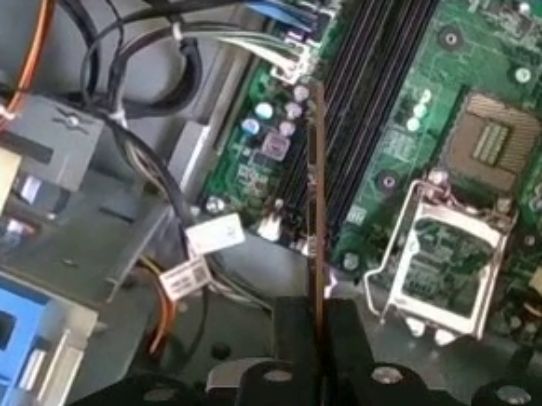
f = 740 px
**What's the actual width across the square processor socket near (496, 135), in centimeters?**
roughly 4.0 centimeters

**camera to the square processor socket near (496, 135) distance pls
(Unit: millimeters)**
roughly 356 millimeters

